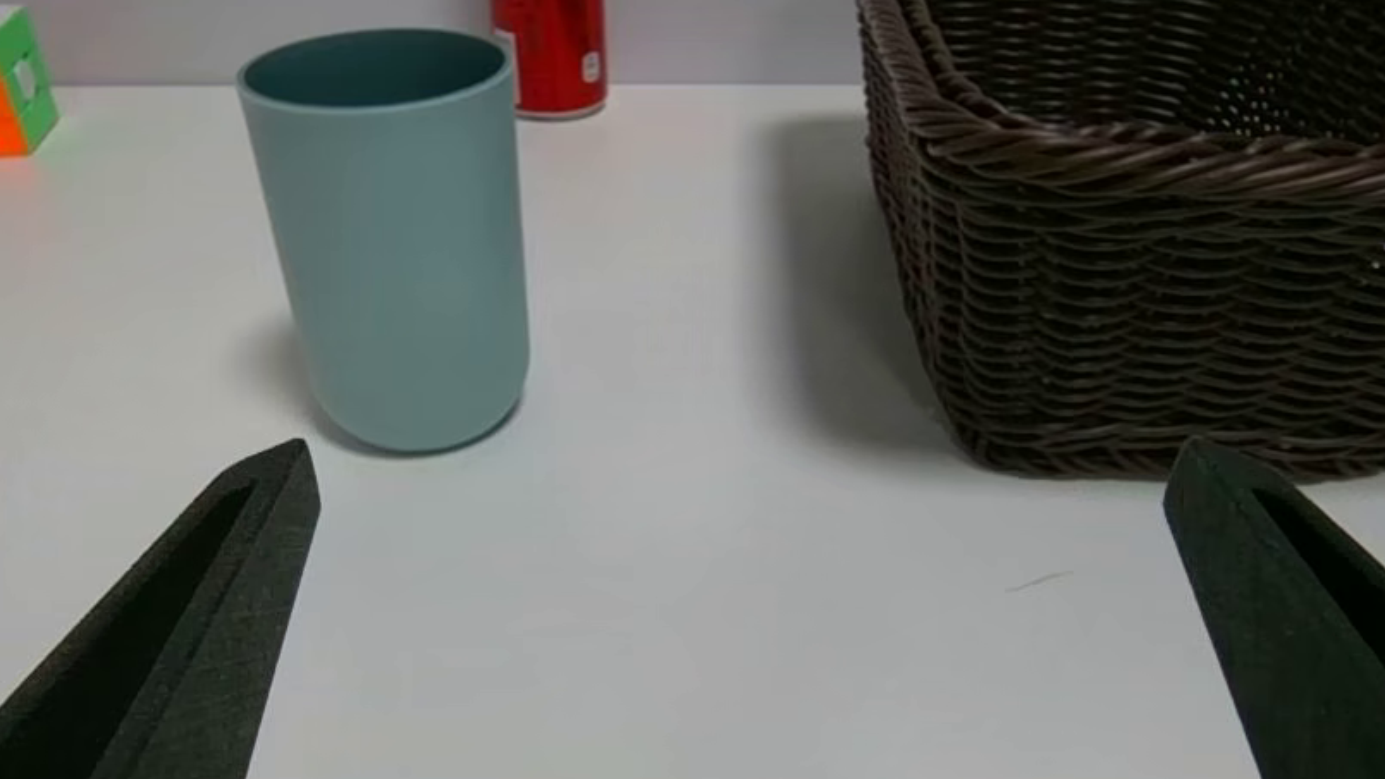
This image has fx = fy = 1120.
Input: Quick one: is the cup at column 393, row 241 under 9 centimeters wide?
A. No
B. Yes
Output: B
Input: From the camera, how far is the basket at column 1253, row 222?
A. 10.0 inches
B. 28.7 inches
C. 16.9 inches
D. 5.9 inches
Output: A
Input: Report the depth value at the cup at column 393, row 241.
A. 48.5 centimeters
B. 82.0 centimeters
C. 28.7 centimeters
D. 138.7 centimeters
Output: C
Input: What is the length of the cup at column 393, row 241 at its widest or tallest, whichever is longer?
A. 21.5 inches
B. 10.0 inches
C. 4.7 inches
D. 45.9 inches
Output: C
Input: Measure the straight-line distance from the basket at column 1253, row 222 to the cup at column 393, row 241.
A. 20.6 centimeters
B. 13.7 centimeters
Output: A
